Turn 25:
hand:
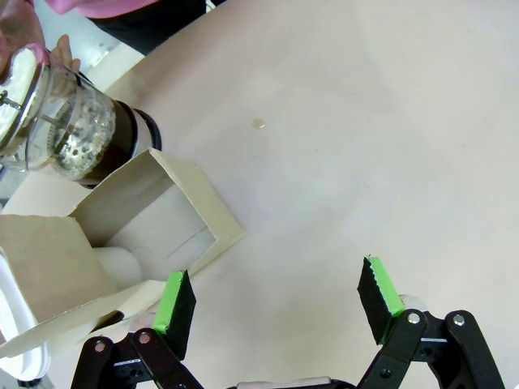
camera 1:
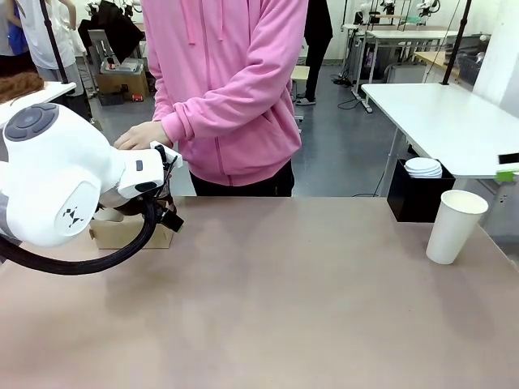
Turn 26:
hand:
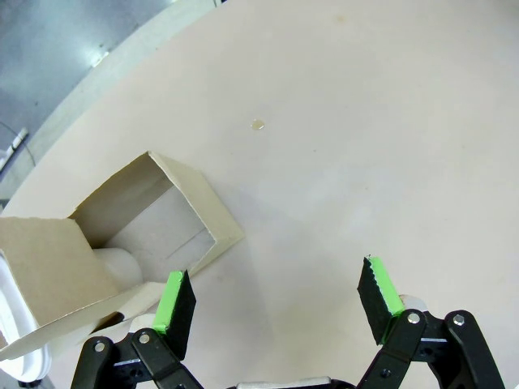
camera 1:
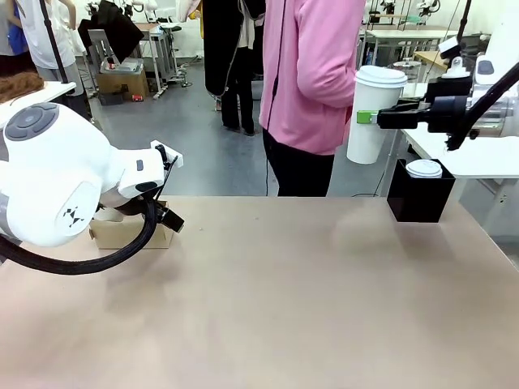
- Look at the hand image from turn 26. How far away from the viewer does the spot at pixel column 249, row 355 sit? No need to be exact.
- 263 mm
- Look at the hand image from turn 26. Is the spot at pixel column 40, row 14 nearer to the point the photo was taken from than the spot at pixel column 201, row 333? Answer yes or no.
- no
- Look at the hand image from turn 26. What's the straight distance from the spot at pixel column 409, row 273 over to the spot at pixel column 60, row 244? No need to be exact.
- 292 mm
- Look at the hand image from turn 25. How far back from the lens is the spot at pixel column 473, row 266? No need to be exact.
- 233 mm
